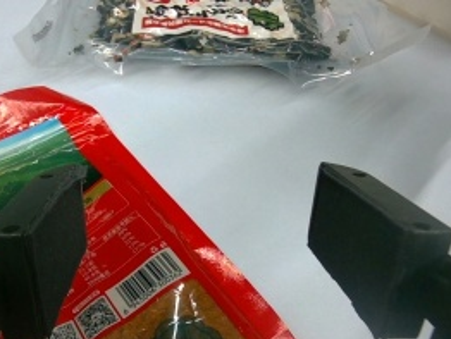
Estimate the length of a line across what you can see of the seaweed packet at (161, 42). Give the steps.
True span ≈ 31.6 cm
Endpoints: (16, 42), (415, 42)
Span in pixels = 415 − 16 = 399 px
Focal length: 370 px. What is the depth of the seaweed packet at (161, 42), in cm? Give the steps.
Depth = focal length × true span / span in pixels = 370 × 31.6 / 399 = 29.3 cm
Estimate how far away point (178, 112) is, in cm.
23.6
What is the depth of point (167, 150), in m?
0.215
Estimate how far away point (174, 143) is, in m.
0.220
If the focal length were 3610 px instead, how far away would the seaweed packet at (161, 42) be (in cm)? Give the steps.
Depth = focal length × true span / span in pixels = 3610 × 31.6 / 399 = 285.9 cm
